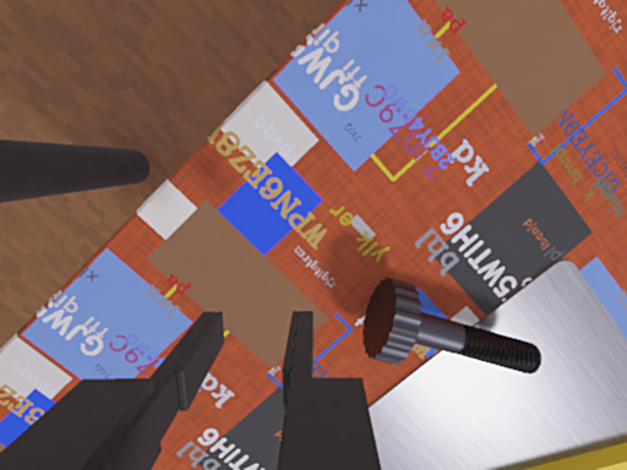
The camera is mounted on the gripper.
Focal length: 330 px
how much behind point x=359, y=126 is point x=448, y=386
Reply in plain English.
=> How much farther point x=448, y=386 is than point x=359, y=126 from the camera: 3 cm.
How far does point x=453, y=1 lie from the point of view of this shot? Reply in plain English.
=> Relative to the camera, point x=453, y=1 sits at a depth of 15 cm.
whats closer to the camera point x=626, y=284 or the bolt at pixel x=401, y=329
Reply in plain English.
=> In this photo, of point x=626, y=284 and the bolt at pixel x=401, y=329, the one closer to the camera is the bolt at pixel x=401, y=329.
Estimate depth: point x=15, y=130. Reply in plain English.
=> From the viewpoint of this photo, point x=15, y=130 is 83 cm away.
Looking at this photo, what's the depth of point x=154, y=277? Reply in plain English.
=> Point x=154, y=277 appears at a camera distance of 17 cm.
